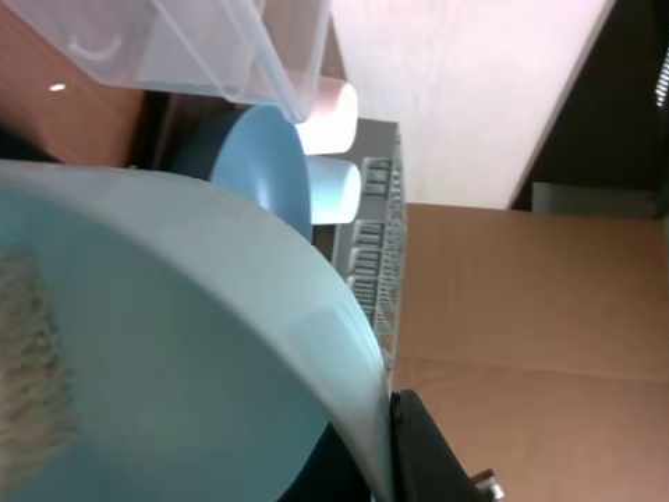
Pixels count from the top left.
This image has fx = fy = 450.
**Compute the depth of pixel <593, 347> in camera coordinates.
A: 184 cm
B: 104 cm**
B

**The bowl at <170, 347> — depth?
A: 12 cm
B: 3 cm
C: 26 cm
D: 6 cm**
A

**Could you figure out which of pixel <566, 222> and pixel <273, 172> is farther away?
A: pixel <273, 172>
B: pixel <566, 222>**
B

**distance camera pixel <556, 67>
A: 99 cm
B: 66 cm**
B

